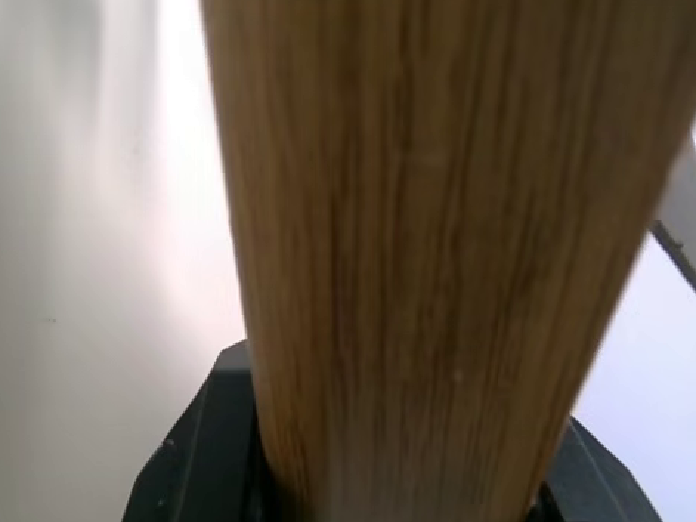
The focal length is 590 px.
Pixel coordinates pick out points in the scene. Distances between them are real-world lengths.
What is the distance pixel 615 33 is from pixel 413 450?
0.127ft

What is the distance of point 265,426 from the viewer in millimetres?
60

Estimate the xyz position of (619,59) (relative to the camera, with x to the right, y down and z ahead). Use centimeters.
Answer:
(2.0, -1.5, 4.4)

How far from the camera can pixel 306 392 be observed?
54mm

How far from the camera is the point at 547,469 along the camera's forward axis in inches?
2.36

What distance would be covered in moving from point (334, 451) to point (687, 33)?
0.045m

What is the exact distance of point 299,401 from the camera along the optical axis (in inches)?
2.17

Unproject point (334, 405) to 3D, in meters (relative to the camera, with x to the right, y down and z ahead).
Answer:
(-0.001, 0.014, 0.054)

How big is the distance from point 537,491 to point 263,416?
30 mm

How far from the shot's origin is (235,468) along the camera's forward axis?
0.194 feet

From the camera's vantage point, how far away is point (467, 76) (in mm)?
46

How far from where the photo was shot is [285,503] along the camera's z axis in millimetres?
64

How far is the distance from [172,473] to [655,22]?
2.30 inches

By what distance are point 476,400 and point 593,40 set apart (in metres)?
0.031

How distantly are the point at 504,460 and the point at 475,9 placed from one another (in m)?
0.040

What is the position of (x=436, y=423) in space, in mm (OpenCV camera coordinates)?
(8, 15, 55)

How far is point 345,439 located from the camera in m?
0.056

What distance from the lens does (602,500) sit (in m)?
0.062
